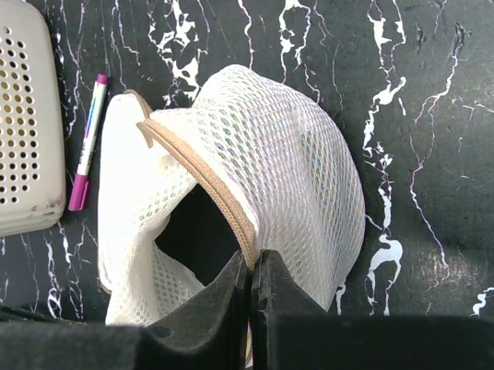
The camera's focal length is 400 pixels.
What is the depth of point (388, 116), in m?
0.248
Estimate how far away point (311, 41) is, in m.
0.267
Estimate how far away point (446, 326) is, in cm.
3.4
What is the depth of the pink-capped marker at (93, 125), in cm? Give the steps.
Physical size ≈ 13.8 cm
Edge pixels: (75, 210), (105, 75)
Size in pixels = √((105 − 75)² + (210 − 75)²) = 138 px
Distance = focal length × physical size / size in pixels = 400 × 13.8 / 138 = 40.0 cm
